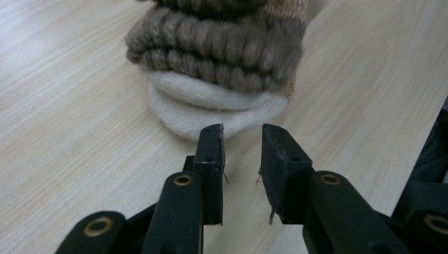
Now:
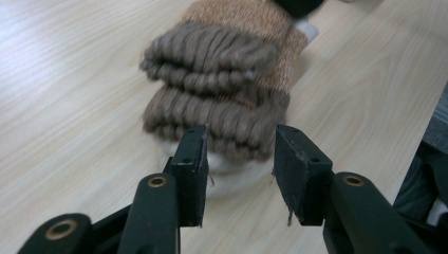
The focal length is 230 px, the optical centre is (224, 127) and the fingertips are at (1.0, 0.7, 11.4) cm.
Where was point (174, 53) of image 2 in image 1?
out of view
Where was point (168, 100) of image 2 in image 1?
[157, 16]
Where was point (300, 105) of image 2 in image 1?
[314, 47]
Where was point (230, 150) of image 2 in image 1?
[236, 78]
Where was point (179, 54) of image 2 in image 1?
out of view
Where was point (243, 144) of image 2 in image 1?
[252, 69]
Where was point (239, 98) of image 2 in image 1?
[245, 24]
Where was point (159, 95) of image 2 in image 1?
[146, 15]
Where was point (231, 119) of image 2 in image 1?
[237, 38]
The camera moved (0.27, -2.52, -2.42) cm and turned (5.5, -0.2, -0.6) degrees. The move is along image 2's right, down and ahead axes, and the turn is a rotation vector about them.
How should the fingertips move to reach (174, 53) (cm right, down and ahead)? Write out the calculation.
Same point in image 1: out of view, so can't triangulate
Depth by eye: about 13.6 cm
Right of the camera = (x - centre x) * depth / focal length = (174 - 224) * 13.6 / 230 = -3.0 cm
Down from the camera = (y - centre y) * depth / focal length = (53 - 127) * 13.6 / 230 = -4.4 cm
Offset = (right, down, depth) - fingertips = (-3.0, -4.4, 13.6) - (1.0, 0.7, 11.4) = (-4.0, -5.1, 2.2) cm
Between the fingers? no
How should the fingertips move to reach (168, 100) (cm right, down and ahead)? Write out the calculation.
Same point in image 1: (157, 16)
Lens distortion: small
With the camera's turn undone = (157, 16) rotated by (-5.5, 0.2, 0.6) degrees = (162, 42)
Shift in y = 42 - 100 = -58 px
Pixels from centre = 42 - 127 = -85 px
Depth = (focal length * move down - pixels from centre * move ahead) / shift = (230 * (-2.52) - (-85) * (-2.42)) / (-58) = (-579.6 - 205.7) / (-58) = -785.3 / (-58) = 13.5 cm
Right of the camera = (x - centre x) * depth / focal length = (168 - 224) * 13.5 / 230 = -3.3 cm
Down from the camera = (y - centre y) * depth / focal length = (100 - 127) * 13.5 / 230 = -1.6 cm
Offset = (right, down, depth) - fingertips = (-3.3, -1.6, 13.5) - (1.0, 0.7, 11.4) = (-4.3, -2.3, 2.1) cm
Between the fingers? no
